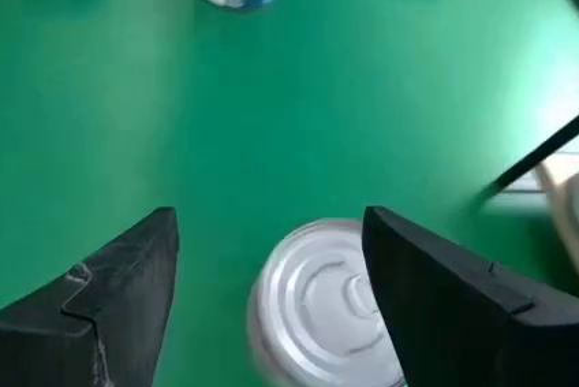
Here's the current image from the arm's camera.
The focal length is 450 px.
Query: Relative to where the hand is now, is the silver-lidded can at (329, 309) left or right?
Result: right
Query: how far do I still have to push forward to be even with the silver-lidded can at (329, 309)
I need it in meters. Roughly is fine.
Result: 0.08
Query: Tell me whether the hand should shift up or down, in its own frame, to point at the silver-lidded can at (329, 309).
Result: down
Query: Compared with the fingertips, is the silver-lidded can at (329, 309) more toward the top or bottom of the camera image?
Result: bottom
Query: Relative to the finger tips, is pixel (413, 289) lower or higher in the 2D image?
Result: lower
